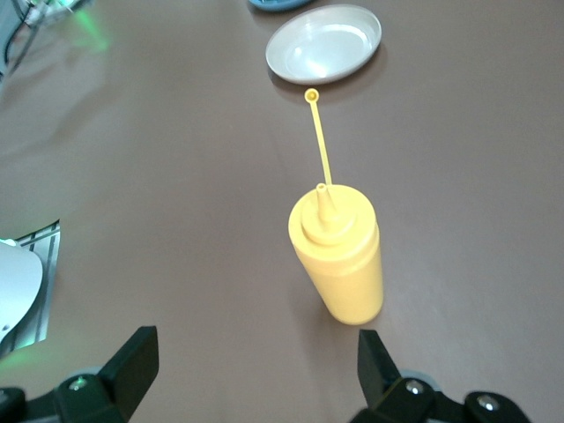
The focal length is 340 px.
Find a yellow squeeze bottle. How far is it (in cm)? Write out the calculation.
Pixel: (333, 231)
Edges: (289, 229), (362, 193)
Apparent span = sqrt((362 - 289)^2 + (229 - 193)^2) = 81 px
Real span ≈ 5.5 cm
Depth = focal length * real span / apparent span = 340 * 5.5 / 81 = 23.1 cm
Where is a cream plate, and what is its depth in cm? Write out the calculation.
Pixel: (328, 41)
Edges: (270, 66), (379, 23)
Apparent span = sqrt((379 - 270)^2 + (66 - 23)^2) = 117 px
Real span ≈ 19.5 cm
Depth = focal length * real span / apparent span = 340 * 19.5 / 117 = 56.7 cm
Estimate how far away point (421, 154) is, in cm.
43.3
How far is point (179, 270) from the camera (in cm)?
44.5
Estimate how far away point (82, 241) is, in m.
0.521
